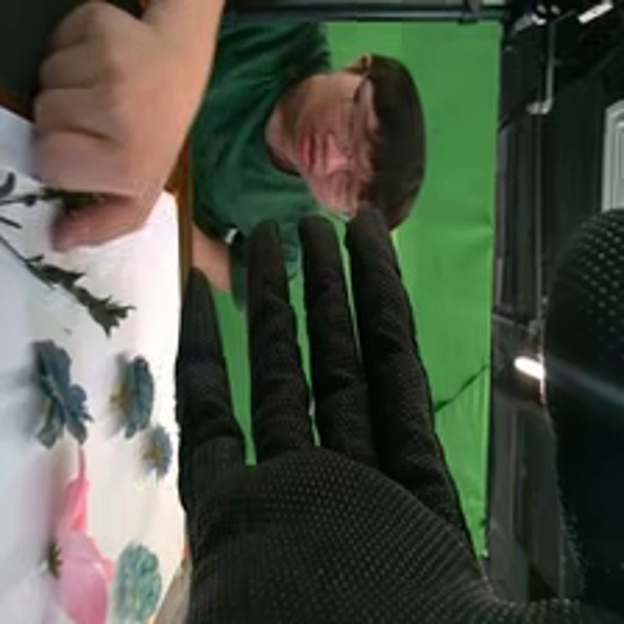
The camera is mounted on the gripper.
How much distance lies between the point at 51,179 and the point at 497,405, point to point? Use m. Round it.
I get 3.5m.
Depth to the point at 452,210, please. Use m. Round it.
Looks like 1.6m.
Please estimate how far the point at 502,486 lies from the point at 174,240. Use m. Round it.
About 3.4m apart.
What depth does the camera see the point at 502,486 at? Use m. Round it.
The camera is 3.0m from the point at 502,486.
Need depth of the point at 18,160 from the camera. Use m. Round it.
About 0.2m from the camera.
How far is the point at 452,210 located from the point at 18,160? Use m. Round it.
About 1.7m, straight-line.
Is the point at 51,179 in excess of 0.15m from the lens?
yep
